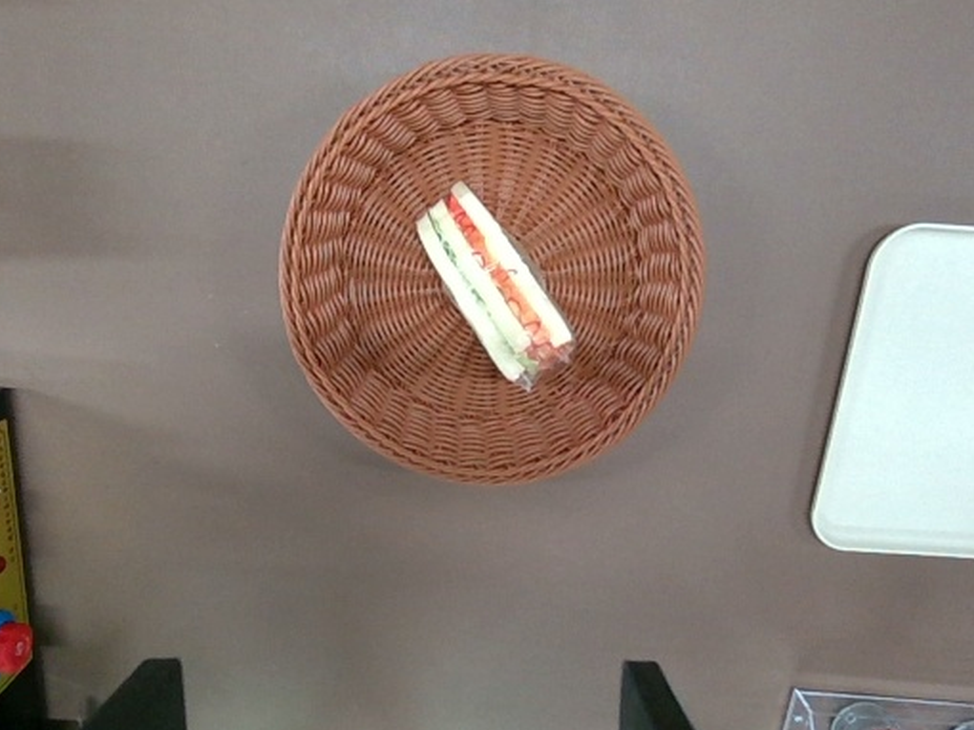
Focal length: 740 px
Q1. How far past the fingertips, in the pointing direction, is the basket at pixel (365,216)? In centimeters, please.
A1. 40.6 centimeters

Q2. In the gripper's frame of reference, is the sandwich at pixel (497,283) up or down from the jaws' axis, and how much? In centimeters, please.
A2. up by 9.5 centimeters

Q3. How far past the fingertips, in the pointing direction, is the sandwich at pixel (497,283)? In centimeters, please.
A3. 33.0 centimeters

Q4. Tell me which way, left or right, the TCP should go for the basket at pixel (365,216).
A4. left

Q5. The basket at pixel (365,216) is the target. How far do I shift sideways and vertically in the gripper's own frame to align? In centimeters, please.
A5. left by 5.7 centimeters, then up by 14.6 centimeters

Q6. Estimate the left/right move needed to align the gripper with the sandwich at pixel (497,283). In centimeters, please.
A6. right by 3.6 centimeters

